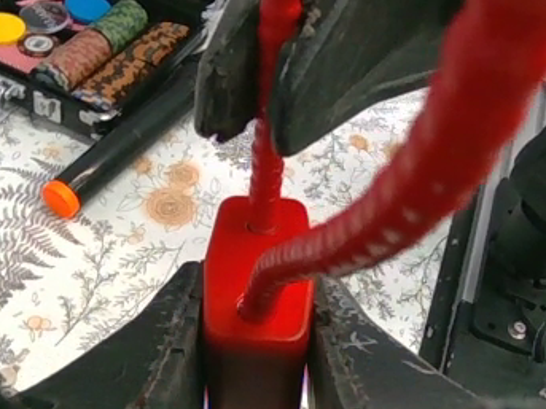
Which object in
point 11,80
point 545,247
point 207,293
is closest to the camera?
point 207,293

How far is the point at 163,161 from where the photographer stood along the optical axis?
62.9 cm

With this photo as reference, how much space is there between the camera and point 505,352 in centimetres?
54.4

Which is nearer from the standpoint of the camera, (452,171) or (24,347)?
(452,171)

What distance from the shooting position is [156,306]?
115 millimetres

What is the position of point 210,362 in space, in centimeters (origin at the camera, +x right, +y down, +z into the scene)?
(-1.0, 2.6, 11.3)

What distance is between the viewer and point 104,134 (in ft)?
2.02

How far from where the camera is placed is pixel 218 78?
0.313ft

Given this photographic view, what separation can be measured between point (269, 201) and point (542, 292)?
0.53 meters

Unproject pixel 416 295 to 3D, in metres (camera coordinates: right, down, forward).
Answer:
(0.120, 0.076, 0.576)

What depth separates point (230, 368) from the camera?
0.371 feet

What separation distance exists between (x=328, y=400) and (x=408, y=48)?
0.221 feet

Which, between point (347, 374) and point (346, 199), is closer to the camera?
point (347, 374)

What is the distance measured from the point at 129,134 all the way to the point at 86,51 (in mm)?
110

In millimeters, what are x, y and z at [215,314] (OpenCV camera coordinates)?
(-9, 18, 112)

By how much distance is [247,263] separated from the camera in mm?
118

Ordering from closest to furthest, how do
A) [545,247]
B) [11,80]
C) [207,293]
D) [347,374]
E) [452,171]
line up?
[452,171]
[347,374]
[207,293]
[545,247]
[11,80]

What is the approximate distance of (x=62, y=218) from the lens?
0.56 metres

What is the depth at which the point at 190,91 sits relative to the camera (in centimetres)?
64.5

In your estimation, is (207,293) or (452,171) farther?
(207,293)

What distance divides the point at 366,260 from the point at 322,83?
0.138 ft

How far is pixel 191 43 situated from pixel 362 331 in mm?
642
